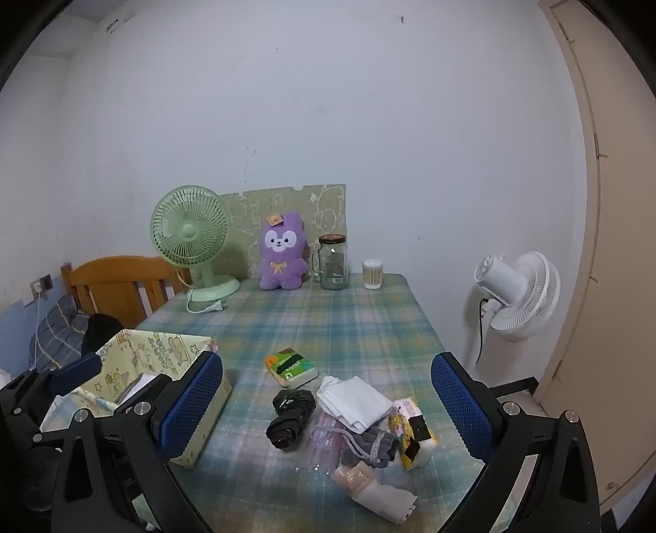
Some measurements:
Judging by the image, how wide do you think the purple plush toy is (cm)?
12 centimeters
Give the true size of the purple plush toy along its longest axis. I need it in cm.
22 centimeters
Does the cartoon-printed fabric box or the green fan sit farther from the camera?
The green fan
